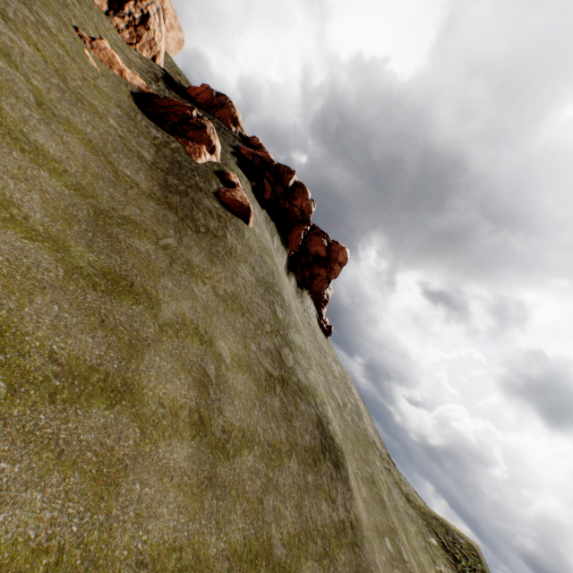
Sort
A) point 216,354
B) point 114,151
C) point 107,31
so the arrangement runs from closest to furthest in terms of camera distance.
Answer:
1. point 216,354
2. point 114,151
3. point 107,31

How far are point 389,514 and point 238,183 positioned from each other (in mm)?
27802

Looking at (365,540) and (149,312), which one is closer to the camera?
(149,312)

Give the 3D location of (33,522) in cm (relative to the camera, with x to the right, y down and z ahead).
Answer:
(-394, 367, 446)

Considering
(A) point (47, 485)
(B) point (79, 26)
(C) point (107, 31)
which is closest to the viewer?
(A) point (47, 485)

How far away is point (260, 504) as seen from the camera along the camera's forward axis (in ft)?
32.5

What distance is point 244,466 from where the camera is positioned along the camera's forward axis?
10.2m

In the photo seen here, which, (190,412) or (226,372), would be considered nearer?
(190,412)

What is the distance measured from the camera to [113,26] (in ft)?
80.2

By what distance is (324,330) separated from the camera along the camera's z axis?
120 feet

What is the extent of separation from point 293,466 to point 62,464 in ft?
32.7

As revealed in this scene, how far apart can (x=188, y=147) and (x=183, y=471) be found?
19.4 m

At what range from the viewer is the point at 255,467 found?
34.8 ft

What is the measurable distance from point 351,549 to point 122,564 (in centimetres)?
1187

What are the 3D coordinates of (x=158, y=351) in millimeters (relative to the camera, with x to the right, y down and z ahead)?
(-3893, 1981, 8742)

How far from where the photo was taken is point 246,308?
1580 cm

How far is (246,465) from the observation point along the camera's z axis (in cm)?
1027

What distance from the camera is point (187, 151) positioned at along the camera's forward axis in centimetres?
1947

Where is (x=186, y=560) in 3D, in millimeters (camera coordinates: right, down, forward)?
(-2332, 6388, 6691)

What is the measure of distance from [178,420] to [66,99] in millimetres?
13114

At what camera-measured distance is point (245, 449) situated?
34.8 feet

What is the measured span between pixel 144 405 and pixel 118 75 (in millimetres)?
21555

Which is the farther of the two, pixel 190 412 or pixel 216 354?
pixel 216 354
